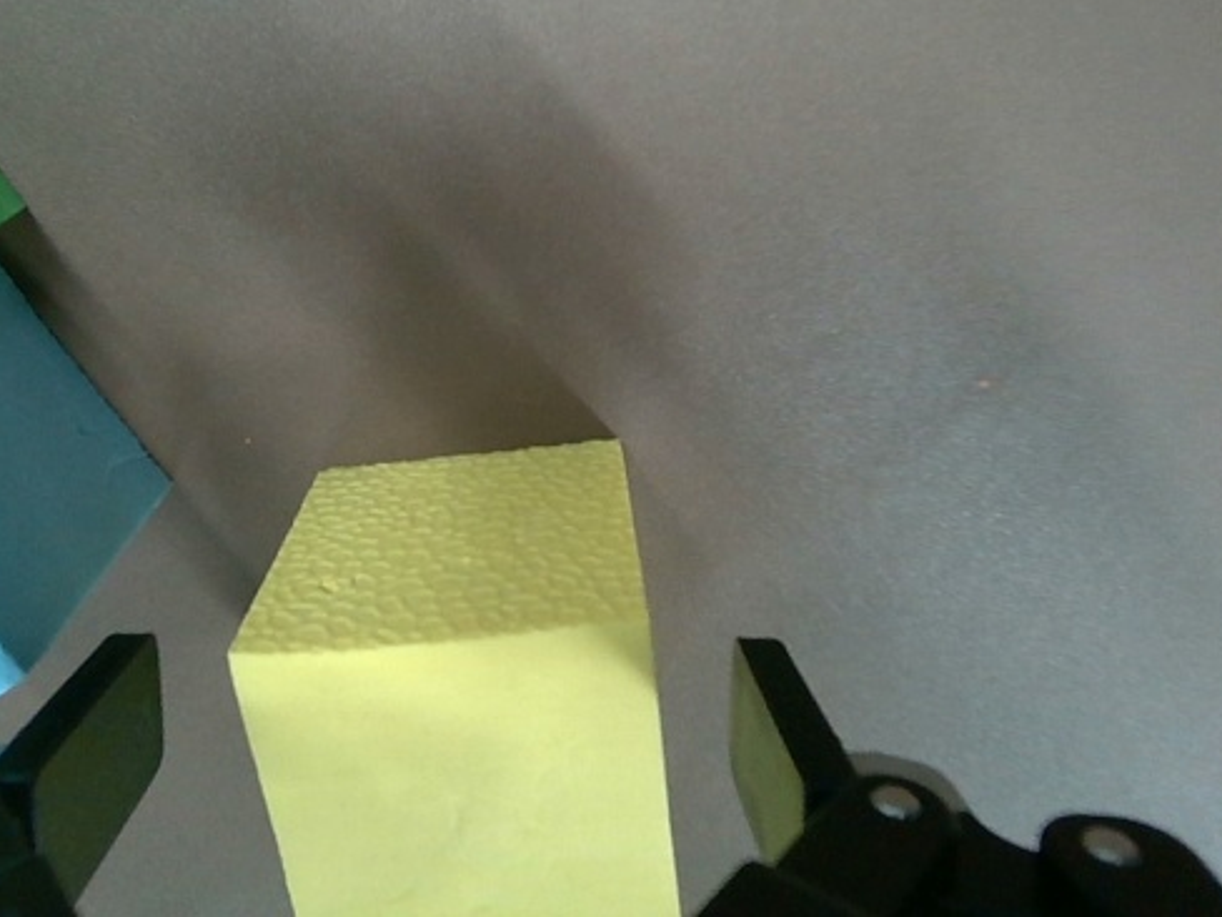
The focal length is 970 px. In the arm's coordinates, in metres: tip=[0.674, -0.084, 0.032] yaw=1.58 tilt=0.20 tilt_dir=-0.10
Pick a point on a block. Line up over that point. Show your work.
Block: at (444, 652)
Going straight down, the gripper lands at: (445, 693)
Error right in the image ≈ 0.002 m
Error up in the image ≈ 0.024 m
Image right, in the arm's axes = (cos(yaw), sin(yaw)) = (cos(1.58), sin(1.58)) = (-0.009, 1.000)
Image up, in the arm's axes = (-sin(yaw), cos(yaw)) = (-1.000, -0.009)
Move = error right · image right + error up · image up = 0.002 · (-0.009, 1.000) + 0.024 · (-1.000, -0.009) = (-0.024, 0.002) m
New position = tip + move = (0.674, -0.084) + (-0.024, 0.002) = (0.650, -0.082) m
Distance to move = √((-0.024)² + 0.002²) = 0.024 m
Lined up before the move (within 0.02 m)? 0.024 ≥ 0.02, so no
